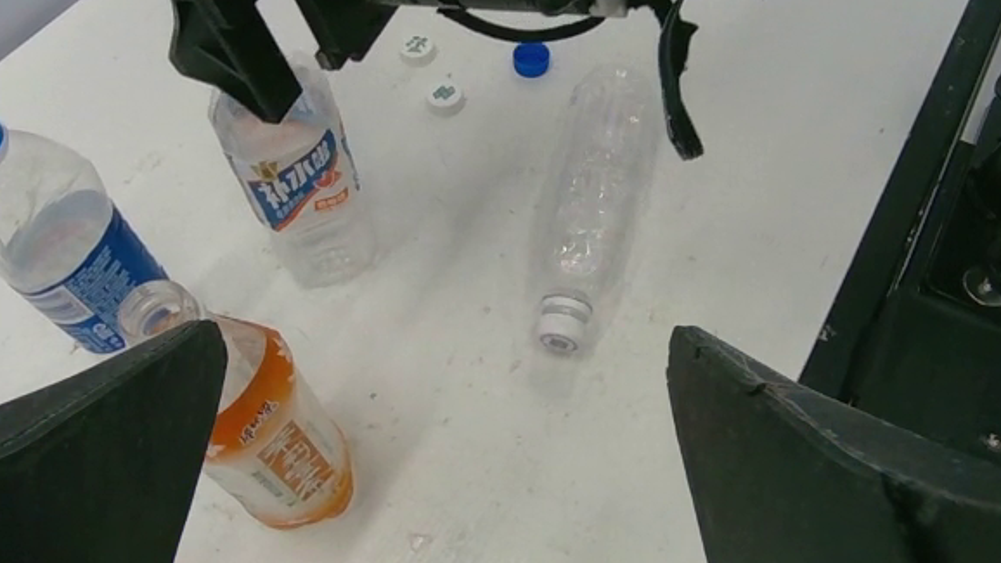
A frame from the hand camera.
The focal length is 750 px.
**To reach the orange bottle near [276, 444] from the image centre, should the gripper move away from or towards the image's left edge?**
towards

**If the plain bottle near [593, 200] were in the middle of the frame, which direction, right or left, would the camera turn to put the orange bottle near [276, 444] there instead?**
left

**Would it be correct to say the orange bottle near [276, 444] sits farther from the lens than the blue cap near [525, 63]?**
no

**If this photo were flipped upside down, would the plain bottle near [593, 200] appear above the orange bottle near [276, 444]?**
no

